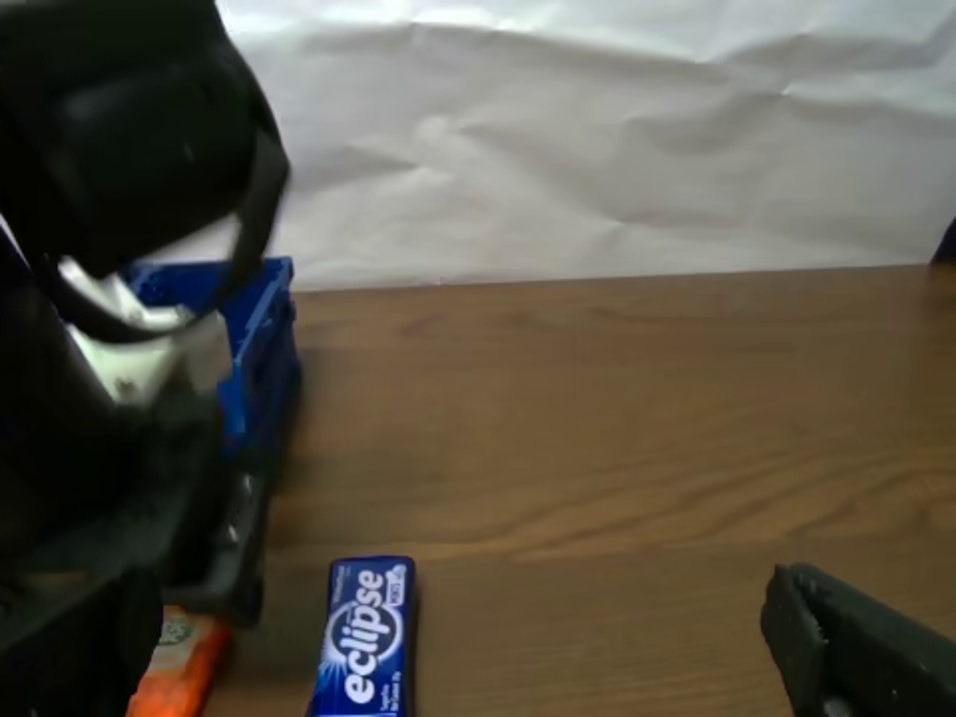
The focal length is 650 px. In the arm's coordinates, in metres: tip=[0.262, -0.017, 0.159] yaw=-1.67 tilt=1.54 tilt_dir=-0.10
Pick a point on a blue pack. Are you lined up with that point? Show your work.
Blue pack: at (367, 644)
Going straight down, the gripper lands: below the image
Error right in the image ≈ -0.046 m
Error up in the image ≈ 0.096 m
Image right, in the arm's axes = (cos(yaw), sin(yaw)) = (cos(-1.67), sin(-1.67)) = (-0.099, -0.995)
Image up, in the arm's axes = (-sin(yaw), cos(yaw)) = (0.995, -0.099)
Move = error right * image right + error up * image up = -0.046 * (-0.099, -0.995) + 0.096 * (0.995, -0.099) = (0.100, 0.036) m
Goal = tip + move = (0.262, -0.017) + (0.100, 0.036) = (0.362, 0.019) m
Length of the move = sqrt(0.100^2 + 0.036^2) = 0.106 m
Lined up (within 0.02 m)? 0.106 >= 0.02, so no
